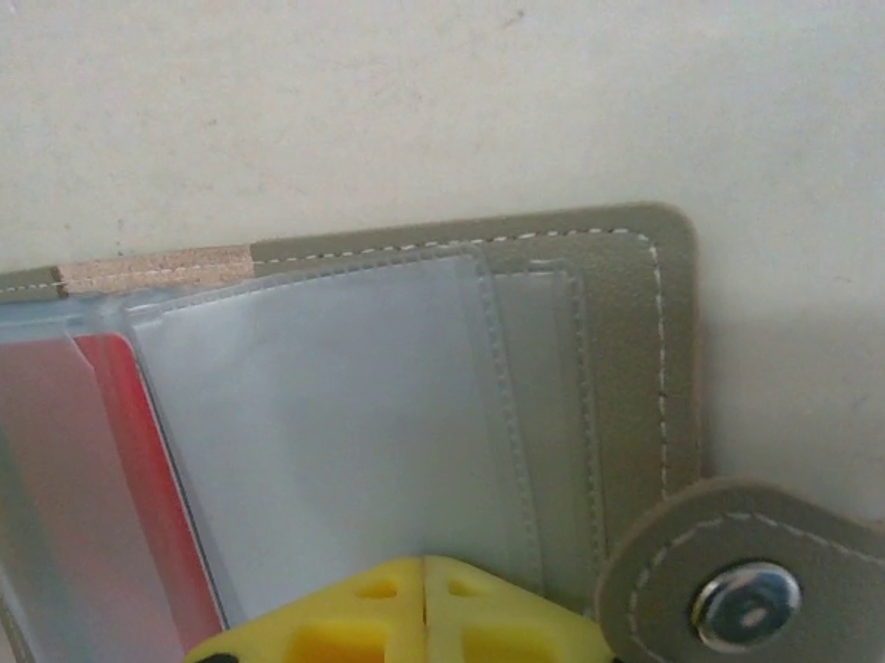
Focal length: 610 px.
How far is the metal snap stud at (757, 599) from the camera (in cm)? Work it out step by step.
Physical span ≈ 1.1 cm
Edge pixels: (697, 630), (795, 581)
Span in pixels = √((795 - 697)² + (630 - 581)²) = 110 px
Depth = focal length × physical span / span in pixels = 610 × 1.1 / 110 = 6.1 cm
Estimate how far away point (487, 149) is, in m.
0.074
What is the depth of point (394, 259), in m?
0.081
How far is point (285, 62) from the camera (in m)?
0.080
